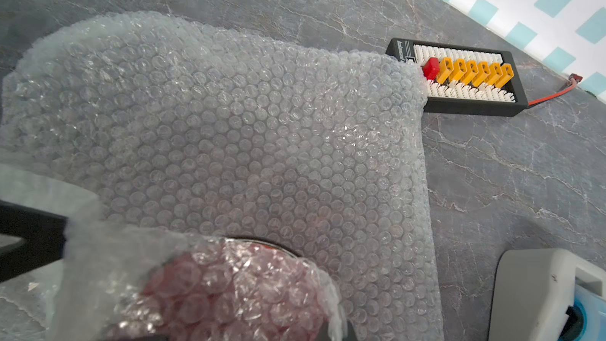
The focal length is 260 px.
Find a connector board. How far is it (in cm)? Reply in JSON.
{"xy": [475, 85], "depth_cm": 26.8}
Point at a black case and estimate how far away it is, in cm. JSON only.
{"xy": [399, 50], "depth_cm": 25.0}
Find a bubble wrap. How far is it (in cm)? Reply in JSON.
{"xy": [218, 131], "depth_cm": 18.1}
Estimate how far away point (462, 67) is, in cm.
25.4
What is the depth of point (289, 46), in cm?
22.0
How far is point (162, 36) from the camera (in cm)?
18.7
